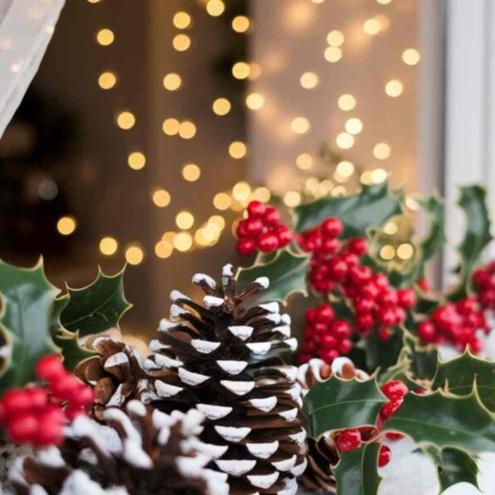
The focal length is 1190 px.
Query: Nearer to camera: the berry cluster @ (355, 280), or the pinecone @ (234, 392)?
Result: The pinecone.
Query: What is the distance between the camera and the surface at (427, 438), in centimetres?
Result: About 36.9 cm.
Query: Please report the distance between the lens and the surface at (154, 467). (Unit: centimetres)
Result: About 32.5 cm.
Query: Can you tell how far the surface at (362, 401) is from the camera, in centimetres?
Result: About 38.3 cm.
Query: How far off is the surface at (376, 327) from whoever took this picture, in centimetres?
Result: About 50.8 cm.
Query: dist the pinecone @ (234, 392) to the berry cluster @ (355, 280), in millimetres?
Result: About 131 mm.
